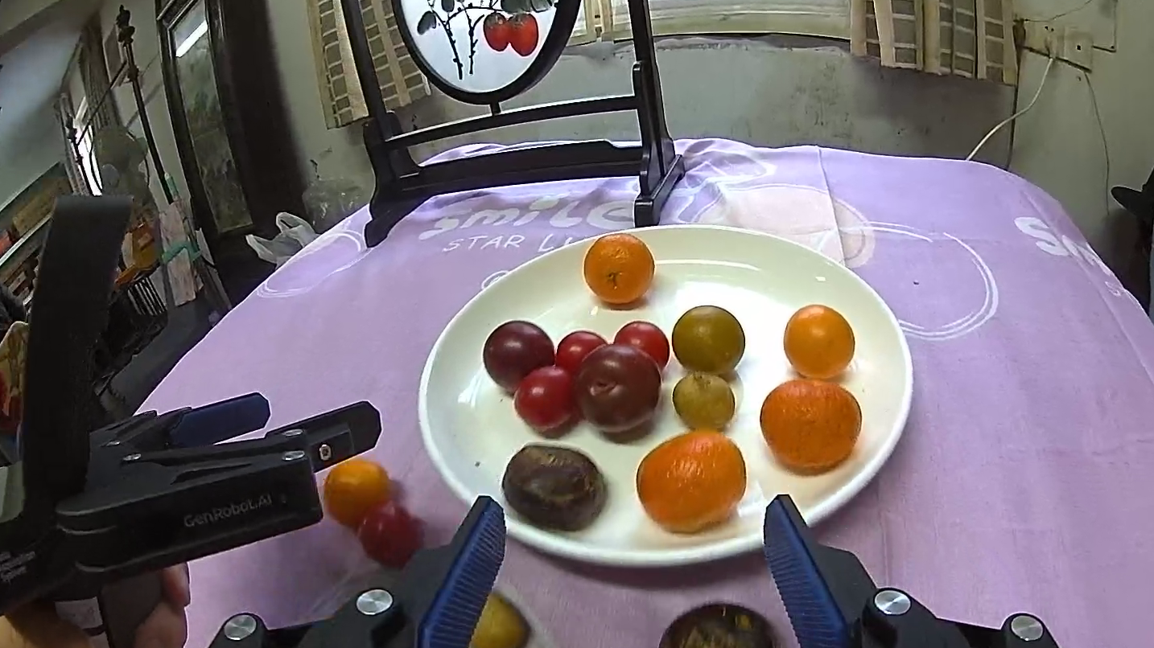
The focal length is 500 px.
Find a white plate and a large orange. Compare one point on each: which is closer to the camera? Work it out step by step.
White plate: pixel (752, 274), depth ≈ 31.9 cm
Large orange: pixel (689, 477), depth ≈ 17.8 cm
Compare the depths: 17.8 < 31.9
Closer to the camera: large orange
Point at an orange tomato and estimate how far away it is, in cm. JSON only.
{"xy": [818, 336], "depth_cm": 23.4}
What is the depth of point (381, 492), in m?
0.213
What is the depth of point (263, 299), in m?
0.438
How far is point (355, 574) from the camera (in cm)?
20.0
